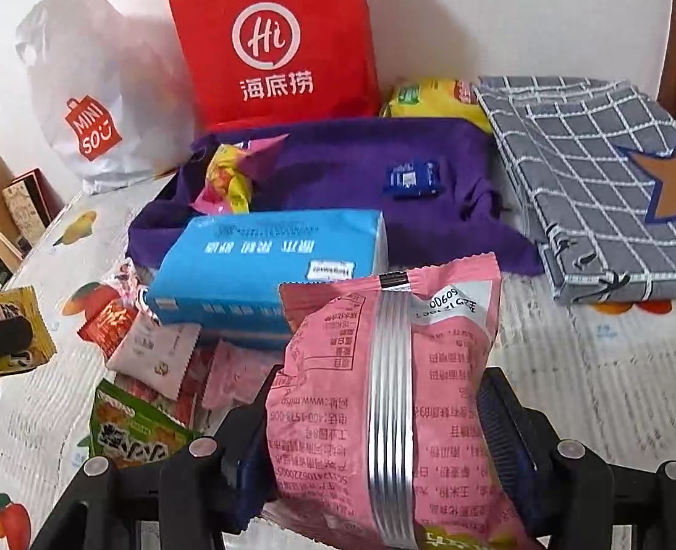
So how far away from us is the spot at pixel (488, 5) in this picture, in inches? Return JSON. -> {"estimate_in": 14.9}
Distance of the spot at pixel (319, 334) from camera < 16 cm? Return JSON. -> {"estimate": true}
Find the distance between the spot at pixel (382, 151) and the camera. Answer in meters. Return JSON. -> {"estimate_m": 0.410}
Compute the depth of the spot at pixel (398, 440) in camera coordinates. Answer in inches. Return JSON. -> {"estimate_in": 2.9}
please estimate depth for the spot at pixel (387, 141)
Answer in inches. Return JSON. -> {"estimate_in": 16.3}
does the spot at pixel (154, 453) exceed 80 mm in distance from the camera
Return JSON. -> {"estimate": true}
